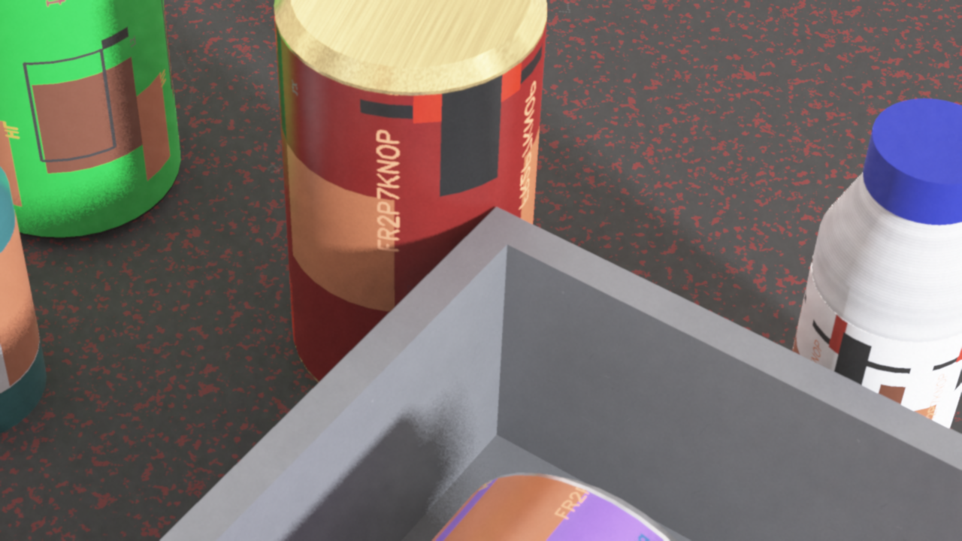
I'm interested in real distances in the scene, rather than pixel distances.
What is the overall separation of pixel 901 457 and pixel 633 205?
0.581 ft

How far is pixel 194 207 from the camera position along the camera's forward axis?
578 mm

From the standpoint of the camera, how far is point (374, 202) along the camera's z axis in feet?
1.517

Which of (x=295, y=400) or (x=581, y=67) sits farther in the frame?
(x=581, y=67)

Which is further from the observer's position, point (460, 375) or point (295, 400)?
point (295, 400)

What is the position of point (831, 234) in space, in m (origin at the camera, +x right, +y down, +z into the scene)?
(0.085, -0.009, 0.459)

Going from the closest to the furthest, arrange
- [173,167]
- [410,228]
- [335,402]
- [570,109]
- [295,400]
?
1. [335,402]
2. [410,228]
3. [295,400]
4. [173,167]
5. [570,109]

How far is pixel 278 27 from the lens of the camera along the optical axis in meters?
0.452

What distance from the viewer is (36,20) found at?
1.653 feet

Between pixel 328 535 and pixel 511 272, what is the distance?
0.079 m

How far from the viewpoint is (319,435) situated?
1.373 ft

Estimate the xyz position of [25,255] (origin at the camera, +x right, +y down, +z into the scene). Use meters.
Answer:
(-0.135, -0.005, 0.562)

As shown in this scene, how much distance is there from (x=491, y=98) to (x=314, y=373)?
4.49 inches

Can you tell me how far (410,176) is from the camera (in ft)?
1.493

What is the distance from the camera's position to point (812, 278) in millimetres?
471

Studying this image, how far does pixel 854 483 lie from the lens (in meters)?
0.440

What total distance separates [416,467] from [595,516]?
0.083 m
